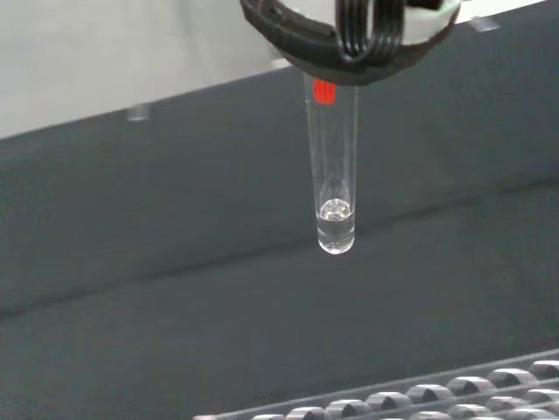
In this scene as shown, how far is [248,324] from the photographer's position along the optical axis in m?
0.46

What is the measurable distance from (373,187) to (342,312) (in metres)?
0.16

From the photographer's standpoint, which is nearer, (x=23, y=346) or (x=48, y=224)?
(x=23, y=346)

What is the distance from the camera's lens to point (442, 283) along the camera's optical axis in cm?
44.8

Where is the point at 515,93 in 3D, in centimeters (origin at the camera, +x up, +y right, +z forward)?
(13.6, 26.9, 62.0)

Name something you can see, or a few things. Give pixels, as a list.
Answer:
- clear test tube (333, 175)

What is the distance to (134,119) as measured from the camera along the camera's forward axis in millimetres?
737

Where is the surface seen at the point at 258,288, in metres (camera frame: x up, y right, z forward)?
(-0.070, -0.021, 0.482)

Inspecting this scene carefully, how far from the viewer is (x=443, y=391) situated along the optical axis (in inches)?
12.55

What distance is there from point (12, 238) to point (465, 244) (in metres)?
0.48

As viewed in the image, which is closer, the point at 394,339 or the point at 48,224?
the point at 394,339

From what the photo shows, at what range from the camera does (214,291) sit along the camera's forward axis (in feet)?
1.60

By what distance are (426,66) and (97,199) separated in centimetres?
44.5

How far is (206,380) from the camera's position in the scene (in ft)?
1.40

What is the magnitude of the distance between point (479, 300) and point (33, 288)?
0.42 m

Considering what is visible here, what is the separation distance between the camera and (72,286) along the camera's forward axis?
530 millimetres

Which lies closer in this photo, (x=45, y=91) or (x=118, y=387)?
(x=118, y=387)

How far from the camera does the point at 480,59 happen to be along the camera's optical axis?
2.250ft
